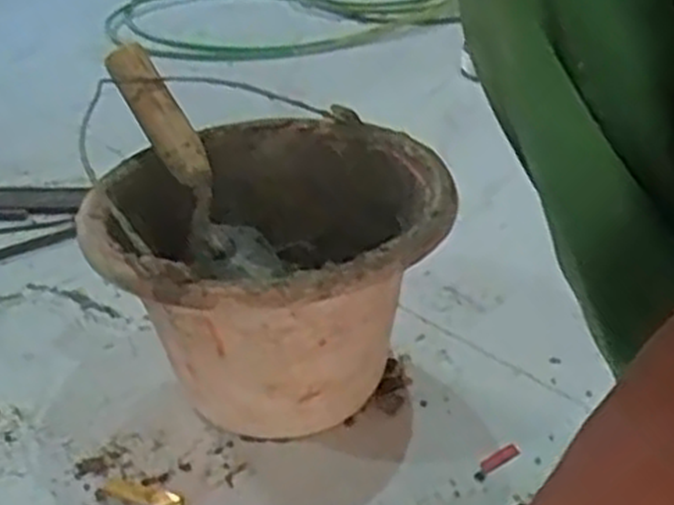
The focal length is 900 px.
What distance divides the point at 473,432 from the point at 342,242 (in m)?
0.189

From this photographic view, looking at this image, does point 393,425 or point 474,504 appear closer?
point 474,504

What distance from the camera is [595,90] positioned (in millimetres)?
387

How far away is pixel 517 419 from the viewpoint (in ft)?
2.186

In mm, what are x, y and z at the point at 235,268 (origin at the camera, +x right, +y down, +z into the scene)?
(-80, 13, 705)

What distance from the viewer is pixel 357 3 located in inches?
68.63

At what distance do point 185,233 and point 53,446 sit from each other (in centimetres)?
18.4

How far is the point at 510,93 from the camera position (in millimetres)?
438

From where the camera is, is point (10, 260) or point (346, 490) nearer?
point (346, 490)

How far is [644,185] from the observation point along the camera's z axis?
1.251ft

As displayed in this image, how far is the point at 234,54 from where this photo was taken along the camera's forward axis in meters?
1.397

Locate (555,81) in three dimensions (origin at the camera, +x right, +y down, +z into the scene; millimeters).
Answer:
(96, -76, 408)

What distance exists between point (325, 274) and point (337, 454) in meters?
0.168

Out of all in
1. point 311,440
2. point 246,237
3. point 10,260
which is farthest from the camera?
point 10,260

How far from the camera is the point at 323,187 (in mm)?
745

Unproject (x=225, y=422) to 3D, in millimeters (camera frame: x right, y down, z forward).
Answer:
(-79, 121, 638)

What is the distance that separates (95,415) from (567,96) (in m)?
0.426

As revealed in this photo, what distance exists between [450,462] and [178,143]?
30.7 cm

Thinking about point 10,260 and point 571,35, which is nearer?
point 571,35

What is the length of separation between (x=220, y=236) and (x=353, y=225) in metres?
0.115

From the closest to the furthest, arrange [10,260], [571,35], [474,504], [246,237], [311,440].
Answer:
[571,35] < [474,504] < [311,440] < [246,237] < [10,260]

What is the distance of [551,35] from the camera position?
397 mm

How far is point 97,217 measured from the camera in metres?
0.590
